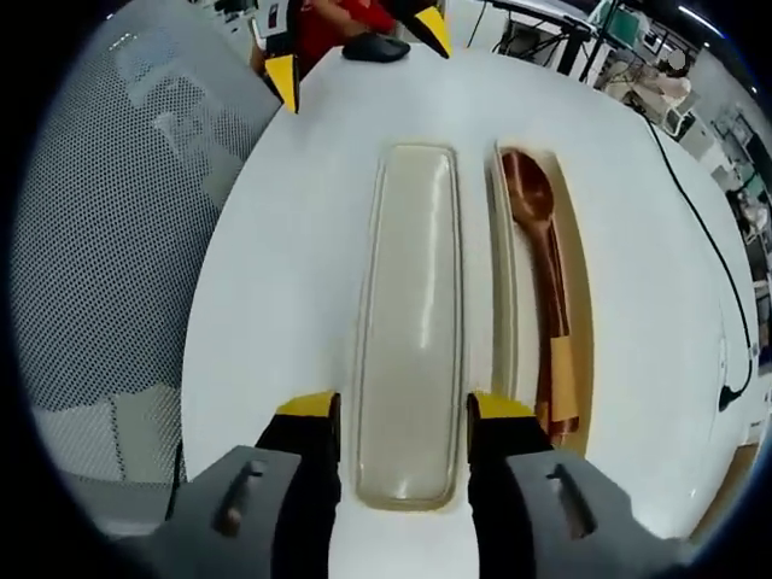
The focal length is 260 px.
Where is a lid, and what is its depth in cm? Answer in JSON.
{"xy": [408, 326], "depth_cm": 13.3}
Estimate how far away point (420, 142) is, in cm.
17.9
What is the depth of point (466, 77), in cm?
22.3
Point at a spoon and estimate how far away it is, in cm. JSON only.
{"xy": [532, 203], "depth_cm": 14.2}
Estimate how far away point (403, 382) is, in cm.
12.4
